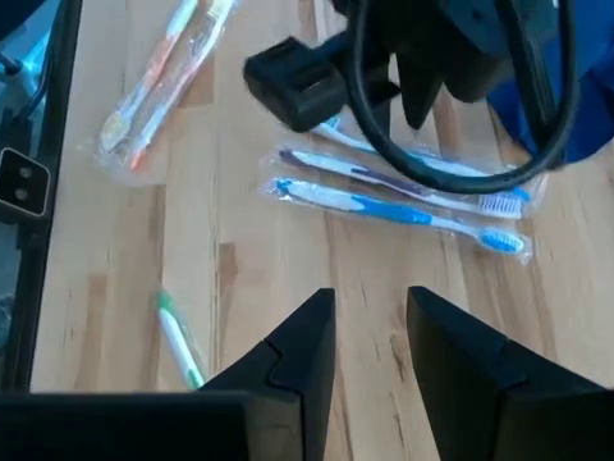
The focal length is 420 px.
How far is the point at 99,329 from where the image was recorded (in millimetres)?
313

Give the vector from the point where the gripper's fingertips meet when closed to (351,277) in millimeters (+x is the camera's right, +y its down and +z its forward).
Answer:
(13, 15, 189)

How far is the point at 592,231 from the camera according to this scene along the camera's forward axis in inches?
11.02

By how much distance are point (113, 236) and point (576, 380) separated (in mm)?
338

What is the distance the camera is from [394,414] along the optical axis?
0.264 meters

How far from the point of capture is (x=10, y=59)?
1.251m

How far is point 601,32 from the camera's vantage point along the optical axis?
29.3 cm

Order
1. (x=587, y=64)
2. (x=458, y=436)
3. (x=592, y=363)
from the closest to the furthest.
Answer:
(x=458, y=436) < (x=592, y=363) < (x=587, y=64)

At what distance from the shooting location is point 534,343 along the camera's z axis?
26.4 centimetres

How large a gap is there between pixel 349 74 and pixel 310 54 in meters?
0.026

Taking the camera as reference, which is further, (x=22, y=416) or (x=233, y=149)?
(x=233, y=149)

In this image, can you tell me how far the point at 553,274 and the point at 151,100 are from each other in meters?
0.348

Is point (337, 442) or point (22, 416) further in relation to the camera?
point (337, 442)

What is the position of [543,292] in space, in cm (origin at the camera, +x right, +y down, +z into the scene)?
(16.2, 4.3, 27.3)

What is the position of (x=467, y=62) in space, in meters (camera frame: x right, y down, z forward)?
(0.075, -0.079, 0.188)

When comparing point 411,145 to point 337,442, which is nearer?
point 337,442

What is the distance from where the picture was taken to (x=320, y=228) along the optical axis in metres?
0.312

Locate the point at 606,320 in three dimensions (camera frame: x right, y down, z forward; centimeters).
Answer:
(20.0, 6.0, 26.1)

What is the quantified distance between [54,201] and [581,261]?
40.8cm

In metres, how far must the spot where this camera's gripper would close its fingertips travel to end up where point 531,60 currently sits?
0.130

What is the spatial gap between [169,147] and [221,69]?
0.278 ft

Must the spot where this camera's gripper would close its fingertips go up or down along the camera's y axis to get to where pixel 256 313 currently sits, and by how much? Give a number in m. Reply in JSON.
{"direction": "down", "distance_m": 0.040}

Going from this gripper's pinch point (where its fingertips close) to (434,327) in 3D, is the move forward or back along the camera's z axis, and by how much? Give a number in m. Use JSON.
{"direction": "back", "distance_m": 0.028}

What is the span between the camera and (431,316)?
83 millimetres

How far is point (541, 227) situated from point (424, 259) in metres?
0.089

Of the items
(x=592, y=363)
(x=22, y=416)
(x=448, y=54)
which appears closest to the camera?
(x=22, y=416)

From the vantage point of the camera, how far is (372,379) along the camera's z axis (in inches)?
10.75
